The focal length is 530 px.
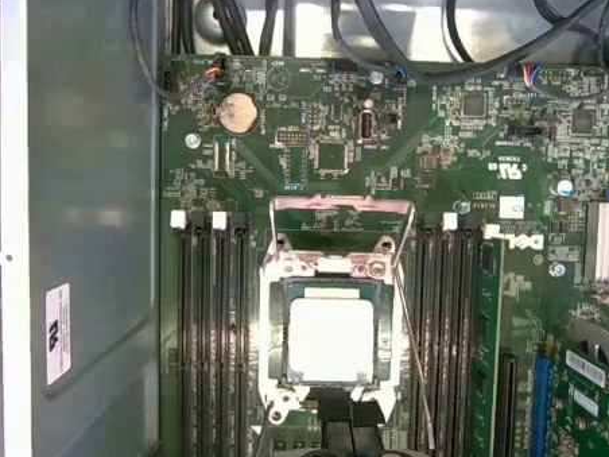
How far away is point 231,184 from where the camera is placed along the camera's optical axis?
0.283m

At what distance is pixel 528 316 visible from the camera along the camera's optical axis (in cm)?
28.7

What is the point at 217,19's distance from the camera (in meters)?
0.287

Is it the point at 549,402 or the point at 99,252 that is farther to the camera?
the point at 549,402

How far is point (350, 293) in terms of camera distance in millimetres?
281

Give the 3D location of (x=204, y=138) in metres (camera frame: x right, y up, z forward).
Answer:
(-0.053, 0.048, 0.281)

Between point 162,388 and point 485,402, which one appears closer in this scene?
point 485,402

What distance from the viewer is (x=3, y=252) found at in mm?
135

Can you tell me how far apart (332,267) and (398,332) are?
5.1cm

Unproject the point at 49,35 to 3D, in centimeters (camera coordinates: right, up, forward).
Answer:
(-7.6, 5.7, 15.9)

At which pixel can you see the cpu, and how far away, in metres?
(333,340), 0.281 metres

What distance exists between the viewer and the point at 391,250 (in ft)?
0.932

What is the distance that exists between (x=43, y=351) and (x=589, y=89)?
0.281 m

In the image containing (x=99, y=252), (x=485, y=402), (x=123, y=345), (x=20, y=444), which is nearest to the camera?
(x=20, y=444)

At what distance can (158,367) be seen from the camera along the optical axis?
295mm

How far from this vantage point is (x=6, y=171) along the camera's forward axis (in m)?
0.133

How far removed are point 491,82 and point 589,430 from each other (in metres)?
0.176

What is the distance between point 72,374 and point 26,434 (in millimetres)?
51
